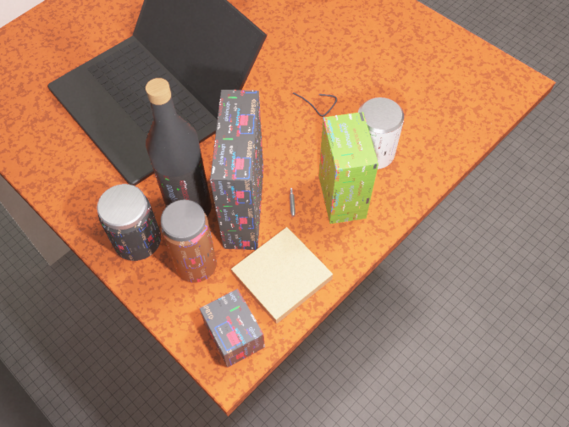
The direct distance between the can at (383, 127) and the box at (281, 274) works out to 28.5 cm.
A straight line from the spot at pixel (186, 160) to the laptop at (173, 52) would be 37.7 cm long.
In camera coordinates, the laptop at (173, 52) has a depth of 117.2 cm.
A string stretched from the spot at pixel (324, 86) to the jar at (129, 222) would measure 48.5 cm.
